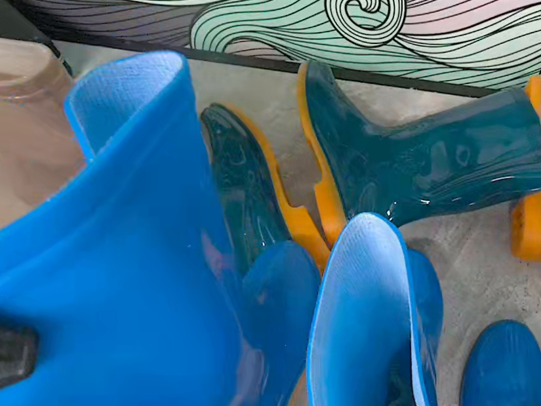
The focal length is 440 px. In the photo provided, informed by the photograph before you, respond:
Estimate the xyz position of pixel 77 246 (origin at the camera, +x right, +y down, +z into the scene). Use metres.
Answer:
(-0.058, 0.014, 0.172)

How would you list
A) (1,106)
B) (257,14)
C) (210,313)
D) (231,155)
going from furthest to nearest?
1. (257,14)
2. (231,155)
3. (1,106)
4. (210,313)

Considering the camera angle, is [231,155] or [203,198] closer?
[203,198]

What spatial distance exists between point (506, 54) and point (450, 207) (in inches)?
11.08

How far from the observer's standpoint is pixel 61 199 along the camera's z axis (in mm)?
166

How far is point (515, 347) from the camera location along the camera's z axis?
389mm

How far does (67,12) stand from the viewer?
84.0 centimetres

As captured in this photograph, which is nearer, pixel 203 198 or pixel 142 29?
pixel 203 198

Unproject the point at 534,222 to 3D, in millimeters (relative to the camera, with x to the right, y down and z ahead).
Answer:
(291, 20, 436)

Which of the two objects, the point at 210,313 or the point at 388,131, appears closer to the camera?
the point at 210,313

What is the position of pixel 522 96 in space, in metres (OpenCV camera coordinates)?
(0.308, -0.126, 0.488)

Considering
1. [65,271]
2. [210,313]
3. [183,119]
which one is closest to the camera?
[65,271]

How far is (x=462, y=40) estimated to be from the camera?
1.959 ft

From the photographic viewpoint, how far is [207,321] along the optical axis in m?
0.226

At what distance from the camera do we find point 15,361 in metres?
0.168

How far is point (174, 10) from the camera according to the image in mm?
760

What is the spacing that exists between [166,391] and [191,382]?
1.2cm

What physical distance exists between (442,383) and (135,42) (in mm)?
697

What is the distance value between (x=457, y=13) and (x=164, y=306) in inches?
21.57

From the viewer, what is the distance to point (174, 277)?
20.5 cm

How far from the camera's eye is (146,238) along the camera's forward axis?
0.191 m

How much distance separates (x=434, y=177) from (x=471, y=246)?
10.4 centimetres

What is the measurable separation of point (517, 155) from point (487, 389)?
0.792ft
